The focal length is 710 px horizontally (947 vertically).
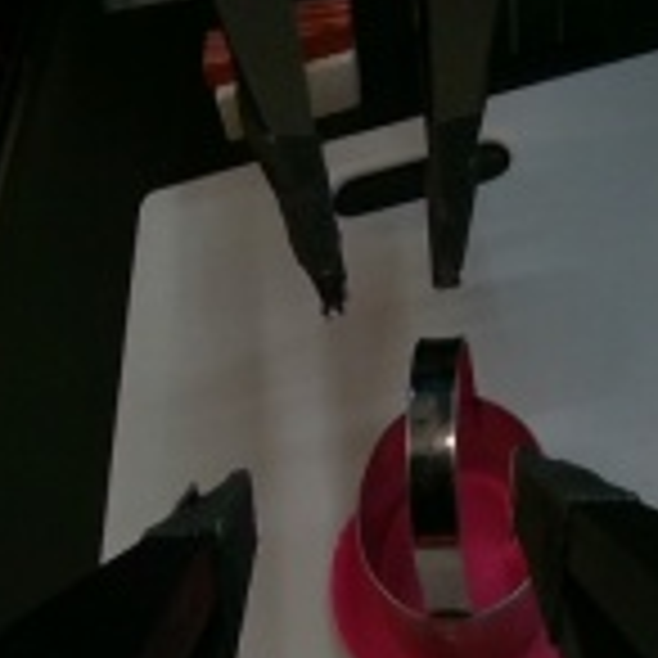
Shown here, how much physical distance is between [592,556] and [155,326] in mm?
259

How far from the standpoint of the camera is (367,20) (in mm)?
425

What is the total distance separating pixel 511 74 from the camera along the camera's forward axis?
36.8cm

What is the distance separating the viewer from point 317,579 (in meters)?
0.248

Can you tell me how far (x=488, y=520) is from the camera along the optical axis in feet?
0.772

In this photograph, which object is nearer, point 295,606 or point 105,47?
point 295,606

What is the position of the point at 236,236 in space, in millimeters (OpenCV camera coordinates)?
(-45, -33, 353)

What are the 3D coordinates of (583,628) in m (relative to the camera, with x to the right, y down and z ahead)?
(0.043, 0.038, 0.116)

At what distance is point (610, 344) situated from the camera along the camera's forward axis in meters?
0.271

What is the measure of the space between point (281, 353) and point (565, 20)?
0.189m

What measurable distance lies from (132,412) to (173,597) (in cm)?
22.6

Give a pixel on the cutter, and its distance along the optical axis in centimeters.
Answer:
[439, 470], 17.8 centimeters

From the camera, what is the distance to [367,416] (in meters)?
0.280

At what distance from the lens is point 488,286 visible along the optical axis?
30.0cm

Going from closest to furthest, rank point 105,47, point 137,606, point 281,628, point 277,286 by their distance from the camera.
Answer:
point 137,606, point 281,628, point 277,286, point 105,47

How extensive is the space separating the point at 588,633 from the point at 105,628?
7.8cm

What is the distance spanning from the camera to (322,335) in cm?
30.7
